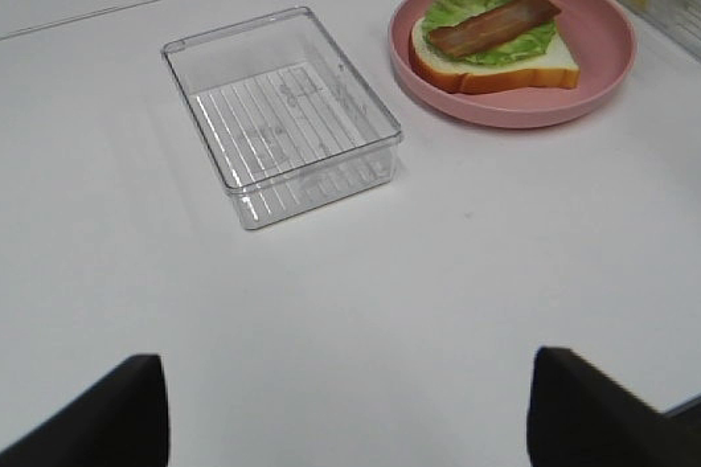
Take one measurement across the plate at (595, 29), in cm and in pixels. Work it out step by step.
Real size: about 20.4 cm
Edges: (390, 48), (635, 48)
Size in the image = 635 - 390 = 245 px
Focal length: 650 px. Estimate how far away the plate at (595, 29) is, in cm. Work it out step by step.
Depth = focal length * real size / size in the image = 650 * 20.4 / 245 = 54.1 cm
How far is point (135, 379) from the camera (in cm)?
10.4
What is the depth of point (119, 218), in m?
0.484
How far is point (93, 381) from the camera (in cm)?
39.8
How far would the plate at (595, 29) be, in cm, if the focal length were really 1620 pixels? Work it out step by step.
Depth = focal length * real size / size in the image = 1620 * 20.4 / 245 = 134.9 cm
